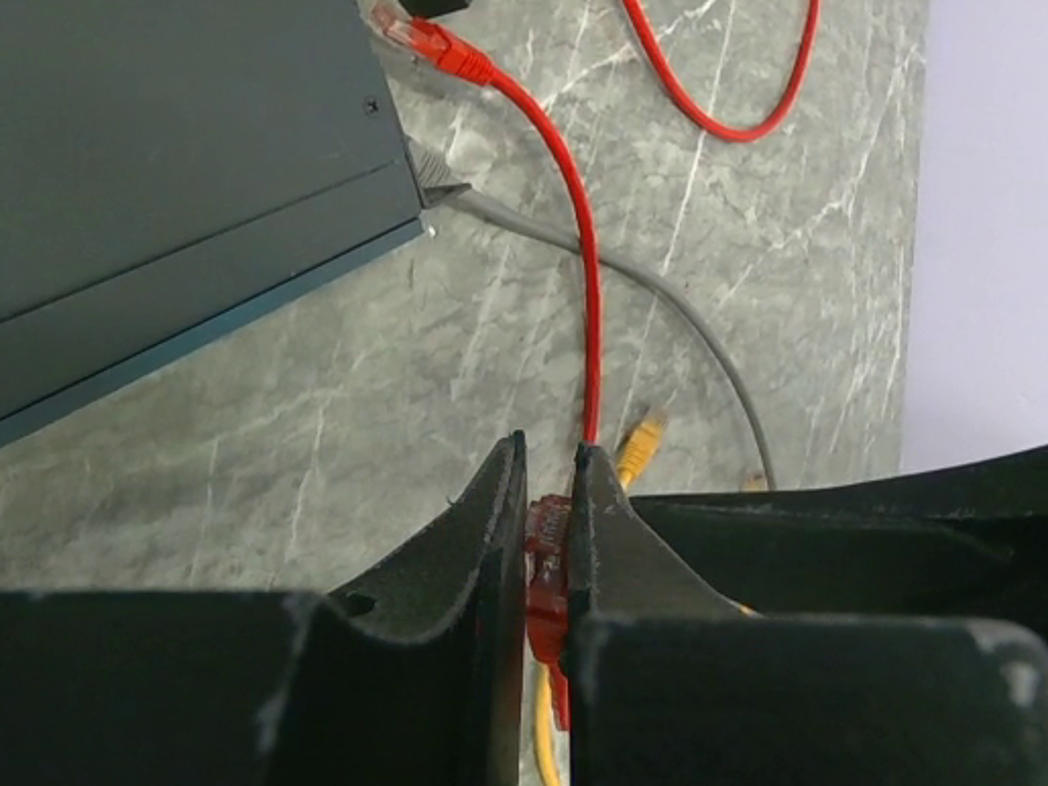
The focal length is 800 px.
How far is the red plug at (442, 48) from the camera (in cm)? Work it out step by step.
Physical size ≈ 4.3 cm
Edges: (373, 8), (495, 79)
Size in the image = √((495 − 373)² + (79 − 8)²) = 141 px
Depth = focal length × physical size / size in the image = 800 × 4.3 / 141 = 24.4 cm
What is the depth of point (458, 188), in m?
0.272
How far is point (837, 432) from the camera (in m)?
0.608
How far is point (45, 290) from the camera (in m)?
0.145
